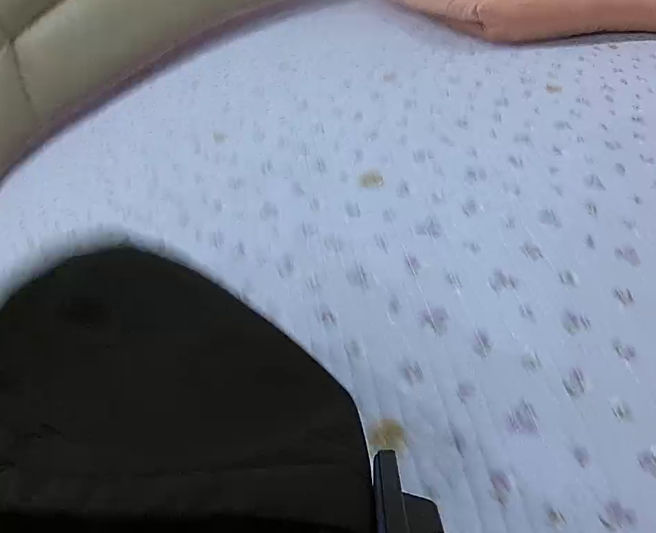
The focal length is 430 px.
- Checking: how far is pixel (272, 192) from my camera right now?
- Approx. 16.0 inches.
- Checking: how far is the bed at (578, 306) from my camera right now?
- Approx. 9.1 inches.
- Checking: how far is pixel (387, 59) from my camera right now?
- Approx. 23.0 inches.
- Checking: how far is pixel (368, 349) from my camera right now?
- Approx. 10.0 inches.
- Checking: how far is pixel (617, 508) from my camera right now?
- Approx. 5.8 inches.
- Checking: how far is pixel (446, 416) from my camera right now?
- Approx. 8.3 inches.
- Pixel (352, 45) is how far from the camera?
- Approx. 26.3 inches.
